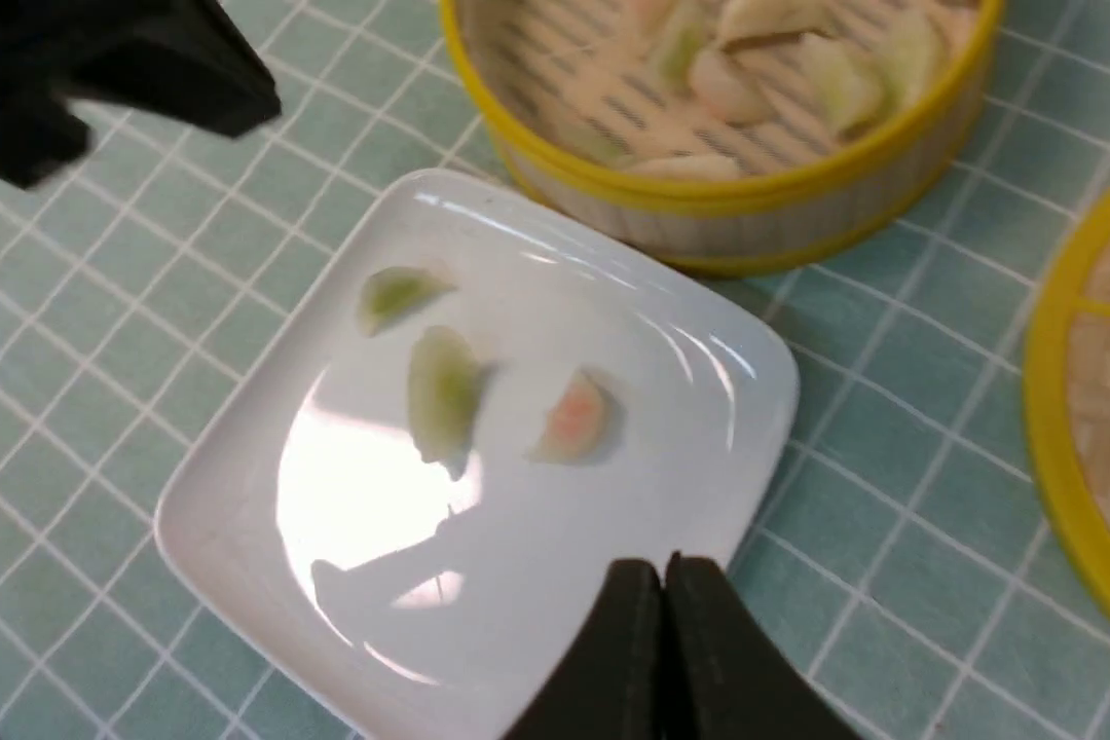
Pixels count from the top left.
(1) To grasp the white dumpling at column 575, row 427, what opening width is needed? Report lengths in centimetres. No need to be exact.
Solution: 3 cm.
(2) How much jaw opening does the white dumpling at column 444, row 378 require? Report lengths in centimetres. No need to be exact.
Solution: 3 cm.
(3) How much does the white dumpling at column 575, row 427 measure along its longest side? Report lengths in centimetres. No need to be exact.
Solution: 4 cm.
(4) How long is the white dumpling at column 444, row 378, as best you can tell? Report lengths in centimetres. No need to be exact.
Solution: 6 cm.
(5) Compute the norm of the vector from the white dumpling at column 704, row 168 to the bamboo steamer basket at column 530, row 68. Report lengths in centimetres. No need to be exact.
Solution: 12 cm.
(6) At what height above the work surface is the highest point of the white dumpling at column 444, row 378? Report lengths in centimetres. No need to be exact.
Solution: 2 cm.
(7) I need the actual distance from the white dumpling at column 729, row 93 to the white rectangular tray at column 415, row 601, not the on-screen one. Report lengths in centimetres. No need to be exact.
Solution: 27 cm.
